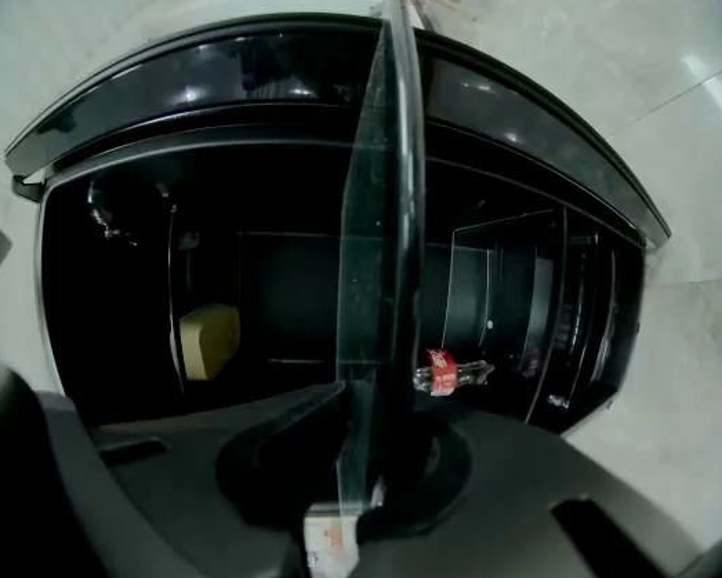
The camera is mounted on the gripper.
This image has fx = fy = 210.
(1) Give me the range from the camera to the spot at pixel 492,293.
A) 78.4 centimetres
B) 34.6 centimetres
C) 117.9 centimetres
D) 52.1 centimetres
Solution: D)
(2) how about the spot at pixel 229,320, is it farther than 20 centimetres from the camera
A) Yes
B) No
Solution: A)
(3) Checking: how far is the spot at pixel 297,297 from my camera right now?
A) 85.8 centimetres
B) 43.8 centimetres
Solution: B)
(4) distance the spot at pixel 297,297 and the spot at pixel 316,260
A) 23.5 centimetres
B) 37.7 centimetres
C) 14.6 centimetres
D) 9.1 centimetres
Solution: D)
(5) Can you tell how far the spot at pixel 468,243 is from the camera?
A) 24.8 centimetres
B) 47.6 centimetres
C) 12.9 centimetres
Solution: B)
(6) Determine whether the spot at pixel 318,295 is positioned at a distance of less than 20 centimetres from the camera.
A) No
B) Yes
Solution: A)
